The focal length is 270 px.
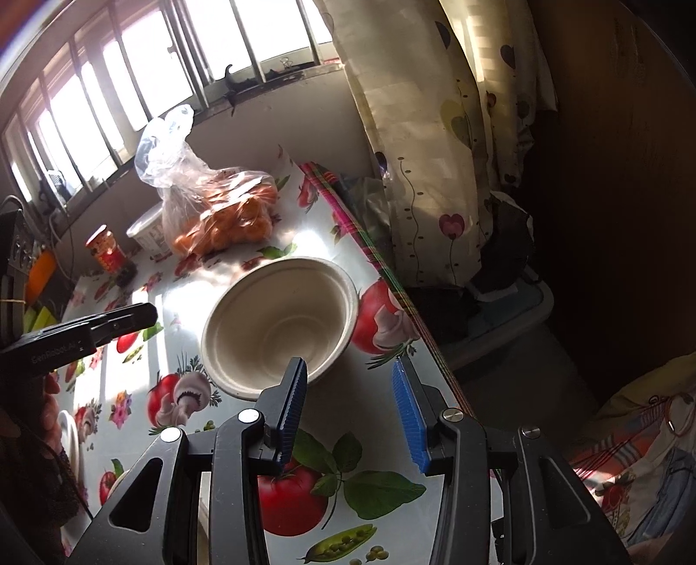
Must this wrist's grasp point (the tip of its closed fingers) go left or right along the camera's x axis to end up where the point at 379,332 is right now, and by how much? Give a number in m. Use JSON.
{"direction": "right", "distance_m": 0.026}

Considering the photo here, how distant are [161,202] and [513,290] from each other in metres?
0.828

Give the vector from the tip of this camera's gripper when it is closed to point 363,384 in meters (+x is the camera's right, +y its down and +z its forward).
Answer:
(0.012, 0.031, 0.067)

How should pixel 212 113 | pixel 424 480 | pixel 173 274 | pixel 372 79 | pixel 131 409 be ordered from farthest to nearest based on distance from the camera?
1. pixel 212 113
2. pixel 173 274
3. pixel 372 79
4. pixel 131 409
5. pixel 424 480

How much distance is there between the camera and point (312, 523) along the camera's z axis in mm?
132

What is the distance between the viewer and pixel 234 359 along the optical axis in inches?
8.08

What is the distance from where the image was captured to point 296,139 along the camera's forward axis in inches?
21.37

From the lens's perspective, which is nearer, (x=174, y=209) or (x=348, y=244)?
(x=348, y=244)

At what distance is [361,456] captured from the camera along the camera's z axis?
0.160m

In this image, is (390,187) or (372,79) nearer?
(372,79)

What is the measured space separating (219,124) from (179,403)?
0.574 meters

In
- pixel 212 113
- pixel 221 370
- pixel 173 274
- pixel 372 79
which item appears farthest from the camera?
pixel 212 113

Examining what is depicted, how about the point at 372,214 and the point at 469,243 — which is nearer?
the point at 469,243

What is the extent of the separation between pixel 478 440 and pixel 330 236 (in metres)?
0.279

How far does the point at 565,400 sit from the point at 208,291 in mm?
1057

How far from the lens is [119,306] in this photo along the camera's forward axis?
389mm

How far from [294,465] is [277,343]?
0.363 ft

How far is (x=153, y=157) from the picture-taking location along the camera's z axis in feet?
0.795

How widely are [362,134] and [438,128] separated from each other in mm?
327

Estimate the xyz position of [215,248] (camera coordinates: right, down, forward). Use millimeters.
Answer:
(-207, -75, 382)

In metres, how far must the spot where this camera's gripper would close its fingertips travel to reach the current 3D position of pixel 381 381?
0.075

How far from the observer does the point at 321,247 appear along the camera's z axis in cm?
31.3

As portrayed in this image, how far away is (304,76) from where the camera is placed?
454mm

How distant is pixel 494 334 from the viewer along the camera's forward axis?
1.759 feet

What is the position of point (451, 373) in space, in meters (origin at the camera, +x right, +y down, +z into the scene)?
(0.077, 0.058, 0.181)

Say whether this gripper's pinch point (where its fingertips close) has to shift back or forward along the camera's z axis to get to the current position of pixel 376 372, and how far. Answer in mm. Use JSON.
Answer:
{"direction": "forward", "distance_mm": 71}

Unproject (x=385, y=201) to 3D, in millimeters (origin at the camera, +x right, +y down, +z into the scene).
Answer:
(87, -216, 586)
